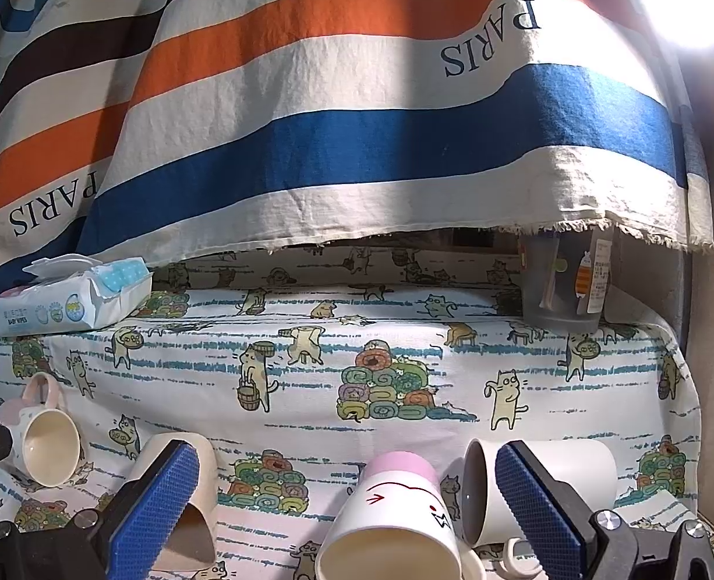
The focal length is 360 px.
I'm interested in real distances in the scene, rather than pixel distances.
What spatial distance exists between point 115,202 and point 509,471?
41.0cm

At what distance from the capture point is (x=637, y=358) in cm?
25.3

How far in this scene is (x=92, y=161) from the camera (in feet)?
1.055

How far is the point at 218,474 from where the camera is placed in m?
0.277

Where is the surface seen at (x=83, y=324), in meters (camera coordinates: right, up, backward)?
(-0.260, -0.023, -0.267)

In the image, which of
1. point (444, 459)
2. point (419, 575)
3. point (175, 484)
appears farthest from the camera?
point (444, 459)

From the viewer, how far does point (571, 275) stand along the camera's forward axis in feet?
0.795

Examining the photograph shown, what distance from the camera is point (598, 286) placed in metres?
0.242

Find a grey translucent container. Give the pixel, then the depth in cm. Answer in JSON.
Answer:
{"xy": [566, 283], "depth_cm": 24.6}

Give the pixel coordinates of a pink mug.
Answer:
(45, 441)

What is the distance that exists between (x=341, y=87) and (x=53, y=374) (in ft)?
1.330

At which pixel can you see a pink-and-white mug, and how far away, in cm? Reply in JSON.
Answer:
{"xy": [395, 534], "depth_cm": 14.5}

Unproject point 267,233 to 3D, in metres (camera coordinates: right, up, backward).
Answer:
(-0.074, 0.049, -0.291)

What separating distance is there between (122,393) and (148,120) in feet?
0.880

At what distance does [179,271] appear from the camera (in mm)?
416

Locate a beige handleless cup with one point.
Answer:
(205, 490)

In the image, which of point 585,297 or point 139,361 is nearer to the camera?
point 585,297

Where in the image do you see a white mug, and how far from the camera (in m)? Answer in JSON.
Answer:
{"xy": [579, 472], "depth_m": 0.190}

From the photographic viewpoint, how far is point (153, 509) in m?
0.066

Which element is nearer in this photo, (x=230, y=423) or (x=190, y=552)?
(x=190, y=552)

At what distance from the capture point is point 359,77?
0.270 m

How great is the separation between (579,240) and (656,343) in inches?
5.74
